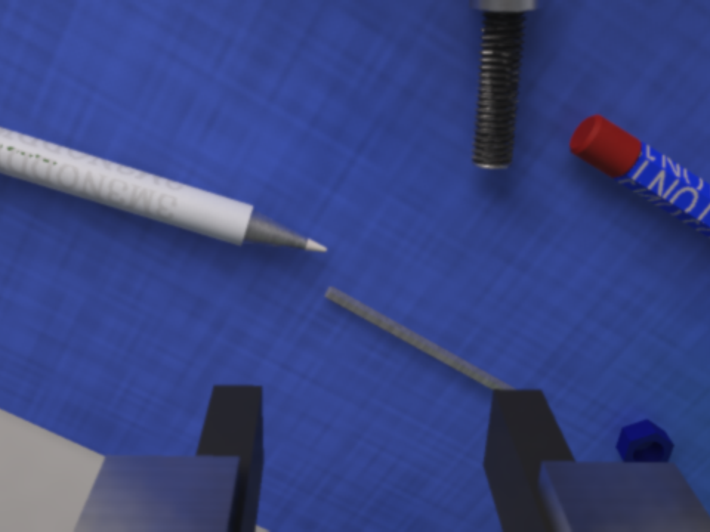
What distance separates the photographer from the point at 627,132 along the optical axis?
0.176 meters

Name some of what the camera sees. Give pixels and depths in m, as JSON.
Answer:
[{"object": "pencil", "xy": [688, 198], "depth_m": 0.173}, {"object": "bolt", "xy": [499, 80], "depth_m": 0.159}, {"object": "pen", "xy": [68, 170], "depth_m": 0.167}, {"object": "nut", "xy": [639, 436], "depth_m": 0.207}]

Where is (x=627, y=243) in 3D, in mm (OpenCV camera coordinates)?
(71, -6, 188)

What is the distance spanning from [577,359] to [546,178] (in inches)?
2.18

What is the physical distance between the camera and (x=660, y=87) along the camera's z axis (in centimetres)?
17.1

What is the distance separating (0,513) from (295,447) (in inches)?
3.92

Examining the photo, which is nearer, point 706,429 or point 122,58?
point 122,58

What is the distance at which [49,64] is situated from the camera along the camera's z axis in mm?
166

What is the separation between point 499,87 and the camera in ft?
0.524

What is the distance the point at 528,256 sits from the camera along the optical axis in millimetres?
189

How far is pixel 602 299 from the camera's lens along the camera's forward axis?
195 mm

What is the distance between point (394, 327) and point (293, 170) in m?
0.051

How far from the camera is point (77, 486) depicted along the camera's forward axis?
8.70 inches

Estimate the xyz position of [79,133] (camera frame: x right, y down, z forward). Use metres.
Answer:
(-0.068, -0.033, 0.173)

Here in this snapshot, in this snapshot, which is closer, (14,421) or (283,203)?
(283,203)

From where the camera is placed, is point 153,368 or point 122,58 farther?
point 153,368

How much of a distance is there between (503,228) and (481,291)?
19mm

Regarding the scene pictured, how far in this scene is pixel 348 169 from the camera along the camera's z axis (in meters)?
0.178
